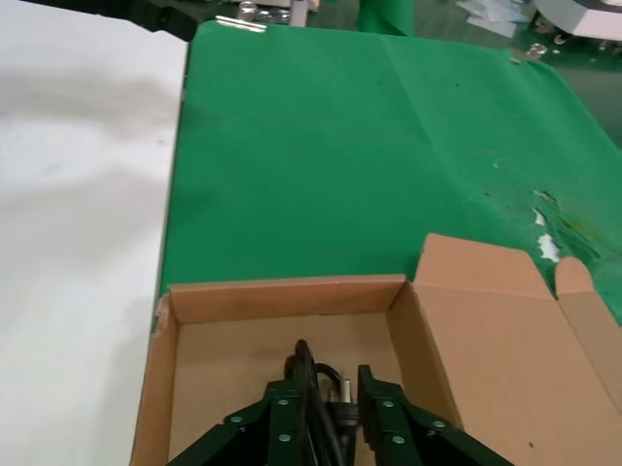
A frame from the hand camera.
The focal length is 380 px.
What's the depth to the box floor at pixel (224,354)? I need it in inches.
about 11.2 in
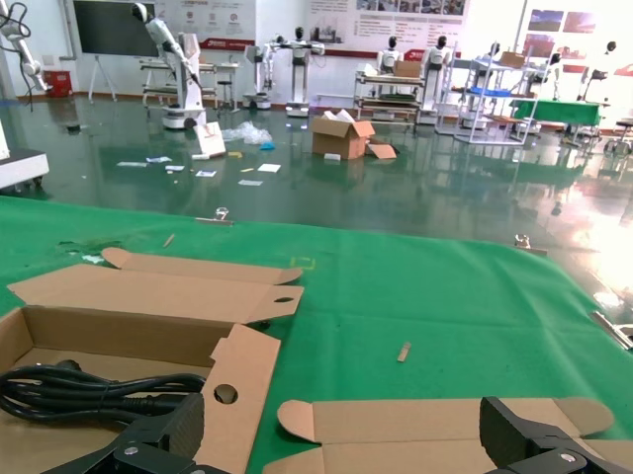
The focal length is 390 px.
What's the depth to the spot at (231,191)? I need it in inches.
about 124.4 in
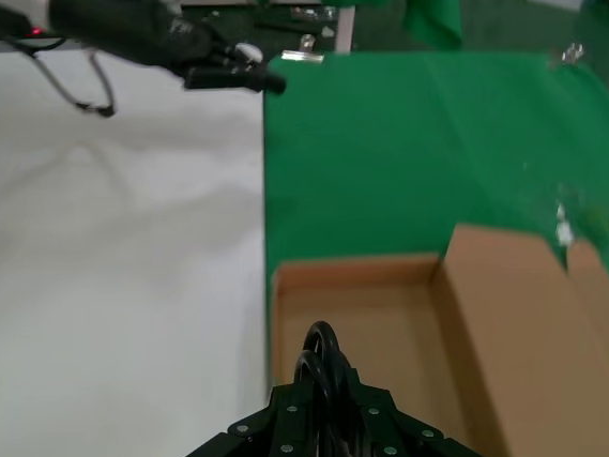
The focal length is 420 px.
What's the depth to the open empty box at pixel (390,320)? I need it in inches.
about 18.2 in
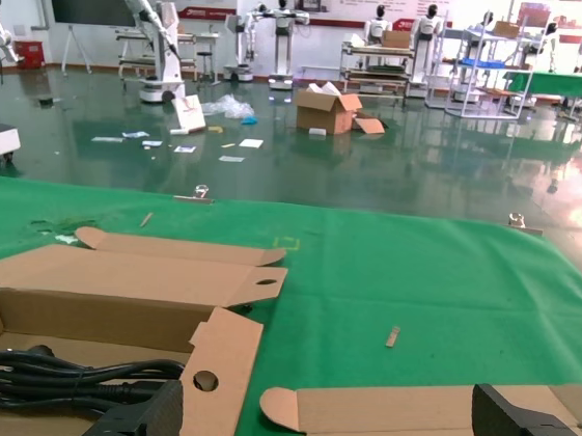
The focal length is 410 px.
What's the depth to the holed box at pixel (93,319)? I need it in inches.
about 16.1 in
